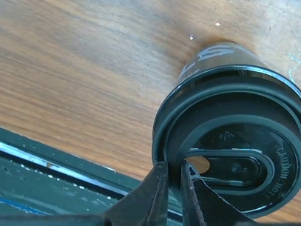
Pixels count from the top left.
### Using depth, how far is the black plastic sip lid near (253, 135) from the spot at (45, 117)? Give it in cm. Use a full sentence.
The estimated distance from the spot at (45, 117) to the black plastic sip lid near (253, 135) is 20.8 cm.

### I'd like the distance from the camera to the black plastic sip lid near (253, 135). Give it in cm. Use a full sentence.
Seen from the camera, the black plastic sip lid near (253, 135) lies at a depth of 13.2 cm.

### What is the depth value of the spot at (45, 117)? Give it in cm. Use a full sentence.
Looking through the camera, the spot at (45, 117) is about 28.1 cm away.

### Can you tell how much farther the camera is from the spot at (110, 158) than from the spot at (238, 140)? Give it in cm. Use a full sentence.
How much farther the spot at (110, 158) is than the spot at (238, 140) from the camera: 16.0 cm.

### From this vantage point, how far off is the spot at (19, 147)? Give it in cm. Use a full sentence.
From where the picture was taken, the spot at (19, 147) is about 30.6 cm away.

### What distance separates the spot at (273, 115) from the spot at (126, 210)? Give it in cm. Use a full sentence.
In the real scene, the spot at (273, 115) and the spot at (126, 210) are separated by 8.1 cm, point to point.

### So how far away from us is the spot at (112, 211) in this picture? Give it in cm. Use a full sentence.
The distance between the lens and the spot at (112, 211) is 8.5 cm.

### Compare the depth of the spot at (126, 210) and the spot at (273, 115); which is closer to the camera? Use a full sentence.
Of the spot at (126, 210) and the spot at (273, 115), the shallower in depth is the spot at (126, 210).

